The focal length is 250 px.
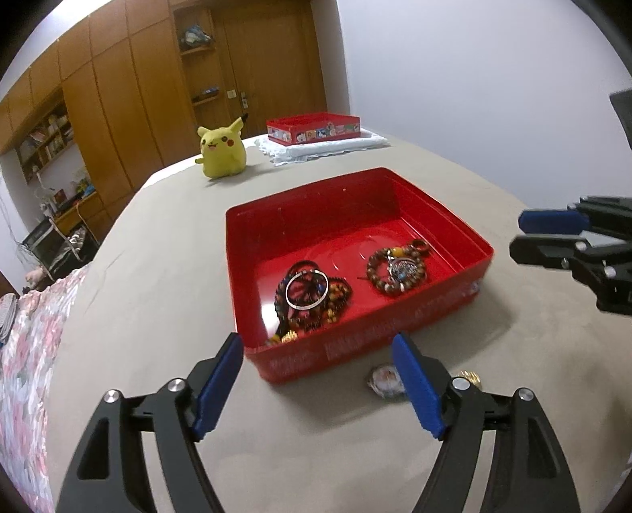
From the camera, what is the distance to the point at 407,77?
1137mm

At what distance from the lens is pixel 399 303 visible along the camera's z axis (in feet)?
0.578

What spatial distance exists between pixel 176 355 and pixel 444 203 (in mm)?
471

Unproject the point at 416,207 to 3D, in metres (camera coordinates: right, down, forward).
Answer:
(0.140, -0.070, 0.322)

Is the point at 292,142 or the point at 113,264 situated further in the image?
the point at 292,142

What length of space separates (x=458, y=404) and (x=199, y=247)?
405 mm

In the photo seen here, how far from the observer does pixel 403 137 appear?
146.3cm

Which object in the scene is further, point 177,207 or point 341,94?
point 341,94

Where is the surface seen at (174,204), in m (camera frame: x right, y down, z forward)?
(-0.361, -0.137, 0.550)

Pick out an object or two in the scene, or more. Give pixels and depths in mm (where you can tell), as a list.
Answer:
- tabletop (157,277): 336 mm
- beaded bracelet (396,271)
- red tray (470,241): 230 mm

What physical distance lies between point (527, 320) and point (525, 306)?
21mm

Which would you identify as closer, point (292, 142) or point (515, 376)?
point (515, 376)

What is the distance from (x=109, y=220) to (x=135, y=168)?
0.591 m

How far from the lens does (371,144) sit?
2.210ft

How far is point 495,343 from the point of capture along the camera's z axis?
0.625ft

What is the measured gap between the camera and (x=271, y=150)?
694 millimetres

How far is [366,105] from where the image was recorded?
1.713m

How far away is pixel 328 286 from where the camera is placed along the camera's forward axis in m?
0.266
